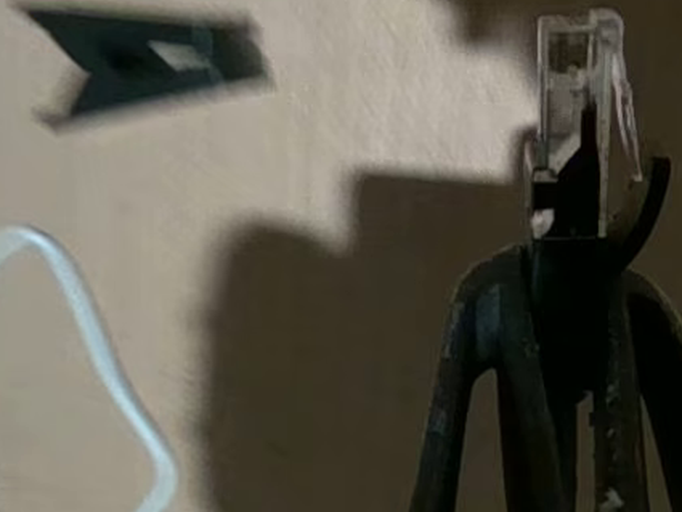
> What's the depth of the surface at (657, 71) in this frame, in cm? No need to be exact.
Roughly 21 cm from the viewpoint.
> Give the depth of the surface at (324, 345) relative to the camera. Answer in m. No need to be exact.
Approximately 0.27 m.
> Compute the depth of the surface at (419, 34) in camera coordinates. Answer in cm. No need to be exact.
That's 24 cm.
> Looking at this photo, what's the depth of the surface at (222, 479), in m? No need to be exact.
Estimated at 0.29 m.
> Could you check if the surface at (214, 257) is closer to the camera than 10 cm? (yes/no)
No
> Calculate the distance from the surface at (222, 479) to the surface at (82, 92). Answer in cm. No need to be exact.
roughly 11 cm
